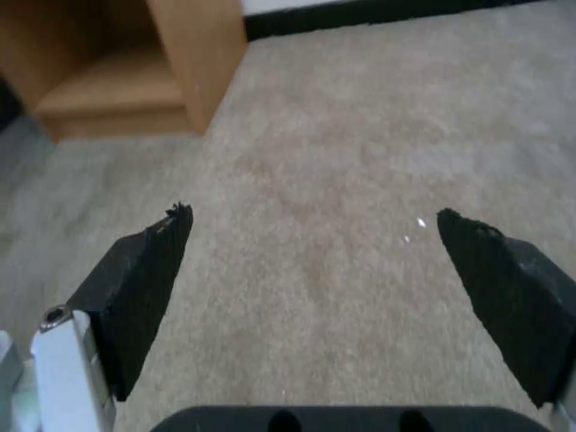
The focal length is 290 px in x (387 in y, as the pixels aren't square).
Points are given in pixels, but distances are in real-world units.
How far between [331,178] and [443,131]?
19.0 cm

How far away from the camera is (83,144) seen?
2.097 ft

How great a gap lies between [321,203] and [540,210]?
0.270 m

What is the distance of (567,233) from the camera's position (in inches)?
13.07

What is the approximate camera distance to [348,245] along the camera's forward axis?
376 mm

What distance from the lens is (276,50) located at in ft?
2.385

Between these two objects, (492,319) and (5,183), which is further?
(5,183)

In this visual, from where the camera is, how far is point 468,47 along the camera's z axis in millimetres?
584

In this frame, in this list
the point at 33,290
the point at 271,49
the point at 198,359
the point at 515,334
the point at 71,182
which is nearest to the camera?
the point at 515,334

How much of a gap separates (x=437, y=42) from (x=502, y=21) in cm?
14.4

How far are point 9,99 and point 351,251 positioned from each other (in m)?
0.971

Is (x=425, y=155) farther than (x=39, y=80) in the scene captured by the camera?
No

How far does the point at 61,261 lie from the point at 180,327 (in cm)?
24.8

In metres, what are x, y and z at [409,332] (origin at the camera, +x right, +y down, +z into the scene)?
(0.126, 0.091, 0.303)

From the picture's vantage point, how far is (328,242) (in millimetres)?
384

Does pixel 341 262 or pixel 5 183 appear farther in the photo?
pixel 5 183

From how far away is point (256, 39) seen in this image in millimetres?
781

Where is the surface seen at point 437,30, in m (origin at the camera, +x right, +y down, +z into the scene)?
(0.331, -0.312, 0.646)

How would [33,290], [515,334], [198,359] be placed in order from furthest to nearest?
1. [33,290]
2. [198,359]
3. [515,334]

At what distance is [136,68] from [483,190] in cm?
68.9

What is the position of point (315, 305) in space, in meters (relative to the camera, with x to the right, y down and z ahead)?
(0.031, 0.077, 0.338)

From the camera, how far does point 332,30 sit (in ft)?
2.399

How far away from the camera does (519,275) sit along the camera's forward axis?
80mm
